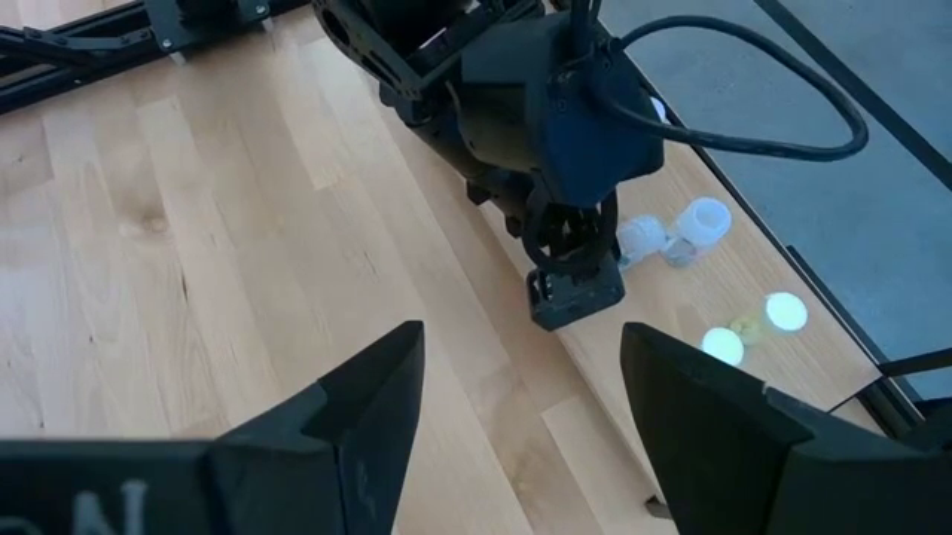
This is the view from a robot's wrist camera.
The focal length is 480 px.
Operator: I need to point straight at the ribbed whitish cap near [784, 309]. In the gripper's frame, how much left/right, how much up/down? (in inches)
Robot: right 7.9 in; down 3.4 in
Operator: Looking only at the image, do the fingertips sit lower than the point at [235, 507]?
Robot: no
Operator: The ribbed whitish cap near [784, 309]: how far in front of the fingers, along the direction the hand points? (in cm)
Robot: 19.5 cm
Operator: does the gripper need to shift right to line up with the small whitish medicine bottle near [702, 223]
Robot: yes
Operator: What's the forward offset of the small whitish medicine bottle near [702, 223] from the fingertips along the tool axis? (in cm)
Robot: 23.6 cm
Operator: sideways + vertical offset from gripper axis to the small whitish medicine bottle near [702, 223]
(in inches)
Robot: right 6.1 in; down 1.5 in
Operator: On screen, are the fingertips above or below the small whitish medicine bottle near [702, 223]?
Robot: below
